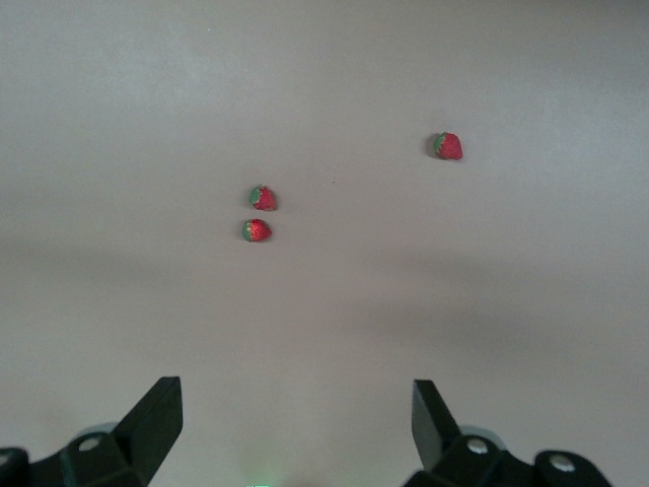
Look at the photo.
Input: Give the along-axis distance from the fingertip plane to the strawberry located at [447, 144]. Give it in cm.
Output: 35.1 centimeters ahead.
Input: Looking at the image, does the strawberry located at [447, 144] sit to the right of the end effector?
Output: yes
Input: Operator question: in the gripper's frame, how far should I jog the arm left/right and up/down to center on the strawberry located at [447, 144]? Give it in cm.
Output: Move 16.7 centimeters to the right and 14.8 centimeters up.
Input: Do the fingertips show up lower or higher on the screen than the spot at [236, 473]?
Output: The fingertips are higher in the picture.
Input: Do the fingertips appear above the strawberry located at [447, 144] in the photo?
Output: No.
